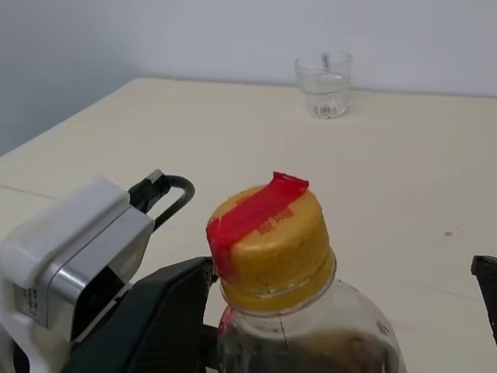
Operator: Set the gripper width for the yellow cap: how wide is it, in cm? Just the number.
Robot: 3.1
